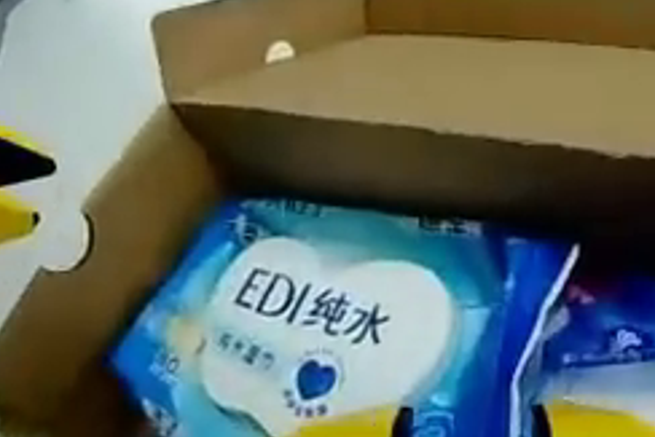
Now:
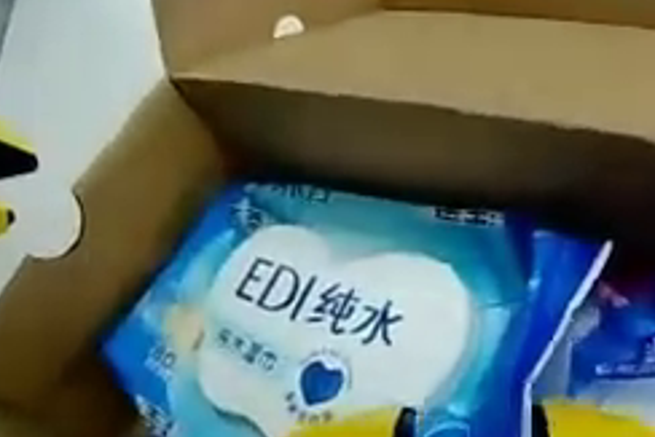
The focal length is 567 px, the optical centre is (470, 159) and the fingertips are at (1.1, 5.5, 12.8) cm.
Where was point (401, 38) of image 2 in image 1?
[385, 62]
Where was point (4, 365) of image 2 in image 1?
[16, 374]
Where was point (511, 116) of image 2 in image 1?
[484, 135]
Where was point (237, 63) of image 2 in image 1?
[233, 87]
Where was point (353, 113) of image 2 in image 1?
[339, 134]
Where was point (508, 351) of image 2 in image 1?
[488, 348]
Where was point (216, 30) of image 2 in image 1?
[212, 57]
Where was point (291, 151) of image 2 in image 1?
[283, 169]
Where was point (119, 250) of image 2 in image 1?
[124, 264]
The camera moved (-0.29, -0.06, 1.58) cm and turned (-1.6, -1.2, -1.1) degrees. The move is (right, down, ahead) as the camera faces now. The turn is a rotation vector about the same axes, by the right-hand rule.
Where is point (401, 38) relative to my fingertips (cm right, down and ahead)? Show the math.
In image 1: (385, 62)
Lens distortion: small
With the camera's turn undone = (385, 62) rotated by (1.6, 1.2, 1.1) degrees = (399, 44)
Parallax in y = 44 - 38 = 6 px, too small to triangulate
Depth by eye: about 23.9 cm
Right of the camera = (x - centre x) * depth / focal length = (401 - 470) * 23.9 / 567 = -2.9 cm
Down from the camera = (y - centre y) * depth / focal length = (38 - 159) * 23.9 / 567 = -5.1 cm
From the fingertips = (right, down, depth) - fingertips = (-2.9, -5.1, 23.9) - (1.1, 5.5, 12.8) = (-4.0, -10.6, 11.1) cm
Between the fingers? no
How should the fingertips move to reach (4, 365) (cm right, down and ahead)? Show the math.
In image 1: (16, 374)
Lens distortion: too large to triangulate
Depth by eye: about 14.2 cm
Right of the camera: about -16.8 cm
Down from the camera: about 7.5 cm
From the fingertips = (right, down, depth) - fingertips = (-16.8, 7.5, 14.2) - (1.1, 5.5, 12.8) = (-17.9, 2.0, 1.4) cm
Between the fingers? no
